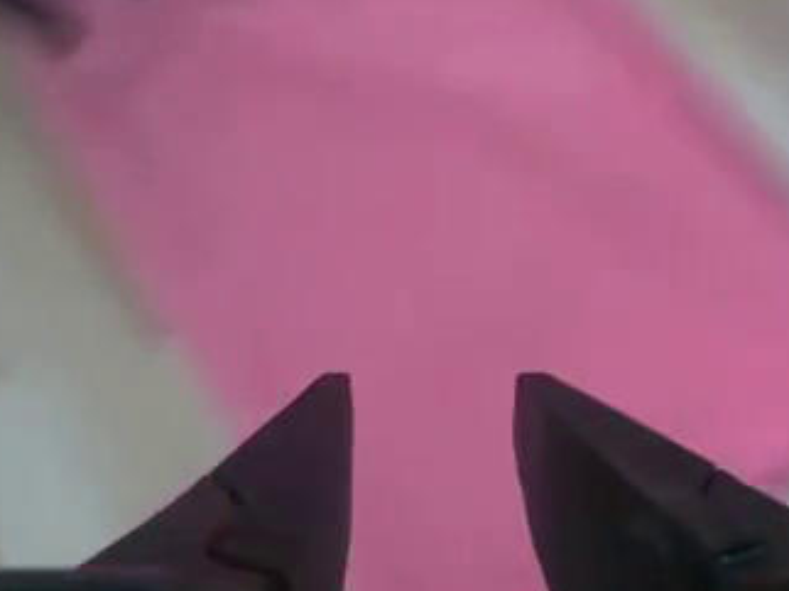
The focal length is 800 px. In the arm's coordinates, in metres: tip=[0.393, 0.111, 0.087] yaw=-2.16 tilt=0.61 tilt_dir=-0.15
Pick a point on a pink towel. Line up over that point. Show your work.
Pink towel: pixel (430, 194)
Going straight down, the gripper lands at: (511, 403)
Offset right in the image ~ -0.020 m
Offset up in the image ~ 0.057 m
Image right, in the arm's axes = (cos(yaw), sin(yaw)) = (cos(-2.16), sin(-2.16)) = (-0.556, -0.831)
Image up, in the arm's axes = (-sin(yaw), cos(yaw)) = (0.831, -0.556)
Move = offset right * image right + offset up * image up = -0.020 * (-0.556, -0.831) + 0.057 * (0.831, -0.556) = (0.058, -0.015) m
Goal = tip + move = (0.393, 0.111) + (0.058, -0.015) = (0.451, 0.096) m
Length of the move = sqrt(0.058**2 + (-0.015)**2) = 0.060 m
Lined up before the move (within 0.02 m)? 0.060 >= 0.02, so no
